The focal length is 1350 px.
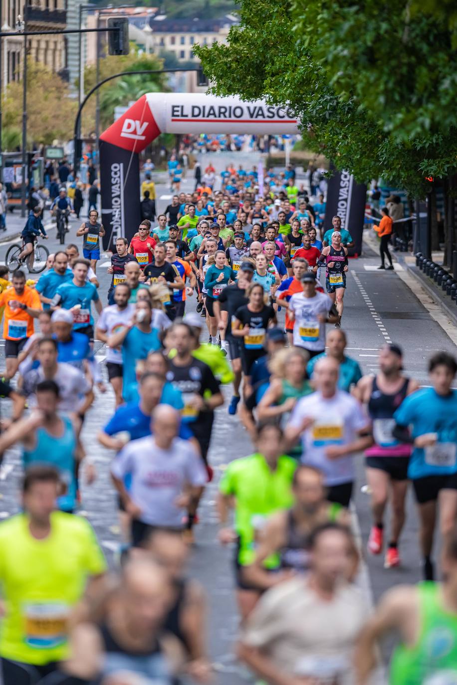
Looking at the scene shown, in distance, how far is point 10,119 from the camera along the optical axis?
69.3 meters

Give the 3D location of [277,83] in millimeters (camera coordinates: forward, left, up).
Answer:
(28938, -1045, 5566)

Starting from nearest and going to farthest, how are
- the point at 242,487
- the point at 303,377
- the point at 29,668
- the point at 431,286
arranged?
the point at 29,668 < the point at 242,487 < the point at 303,377 < the point at 431,286

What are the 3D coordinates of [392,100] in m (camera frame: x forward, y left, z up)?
(12.75, -1.55, 2.29)

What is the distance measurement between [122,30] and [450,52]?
21.5m

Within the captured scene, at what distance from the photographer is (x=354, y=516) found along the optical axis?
11078 millimetres

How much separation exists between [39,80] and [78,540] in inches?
2923

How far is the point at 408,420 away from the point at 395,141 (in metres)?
11.2

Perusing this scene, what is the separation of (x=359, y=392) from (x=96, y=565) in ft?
12.9

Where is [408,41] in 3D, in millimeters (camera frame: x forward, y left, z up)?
(12812, -1715, 2863)

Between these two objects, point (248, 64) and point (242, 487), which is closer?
point (242, 487)

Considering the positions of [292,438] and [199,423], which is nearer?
[292,438]

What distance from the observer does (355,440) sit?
28.9 ft

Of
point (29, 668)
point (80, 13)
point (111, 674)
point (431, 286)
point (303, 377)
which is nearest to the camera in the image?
point (111, 674)

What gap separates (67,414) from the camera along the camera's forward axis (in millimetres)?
9883

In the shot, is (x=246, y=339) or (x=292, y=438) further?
(x=246, y=339)

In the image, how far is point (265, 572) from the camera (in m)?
6.76

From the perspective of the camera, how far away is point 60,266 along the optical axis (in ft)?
51.8

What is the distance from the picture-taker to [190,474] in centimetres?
783

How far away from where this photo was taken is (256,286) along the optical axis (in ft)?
46.3

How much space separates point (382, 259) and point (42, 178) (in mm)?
30402

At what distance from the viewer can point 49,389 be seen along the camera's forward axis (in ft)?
27.2

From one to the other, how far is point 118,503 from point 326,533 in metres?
3.52
